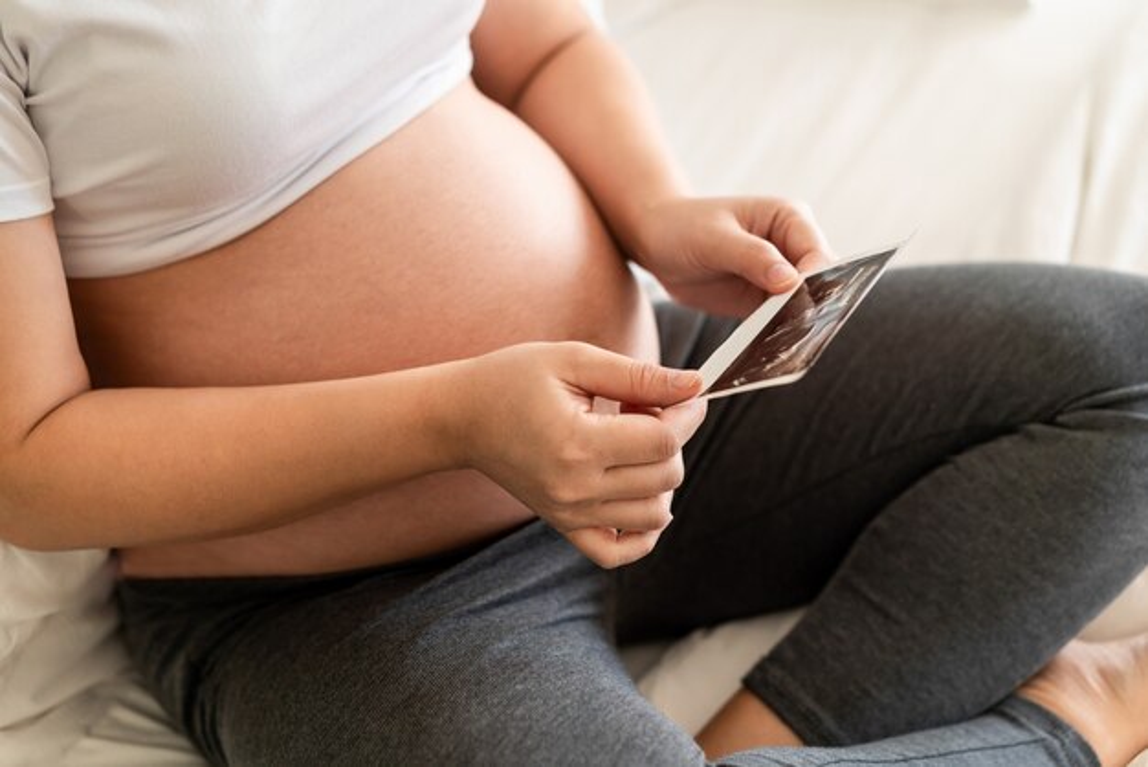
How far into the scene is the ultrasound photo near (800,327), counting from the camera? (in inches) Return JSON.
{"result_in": 29.5}

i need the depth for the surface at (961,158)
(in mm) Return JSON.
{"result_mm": 1051}

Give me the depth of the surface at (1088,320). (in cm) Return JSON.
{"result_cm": 83.9}

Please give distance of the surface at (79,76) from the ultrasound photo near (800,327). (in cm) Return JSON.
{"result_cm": 29.3}

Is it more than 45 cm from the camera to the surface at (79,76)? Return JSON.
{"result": true}

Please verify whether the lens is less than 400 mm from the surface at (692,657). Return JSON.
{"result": false}

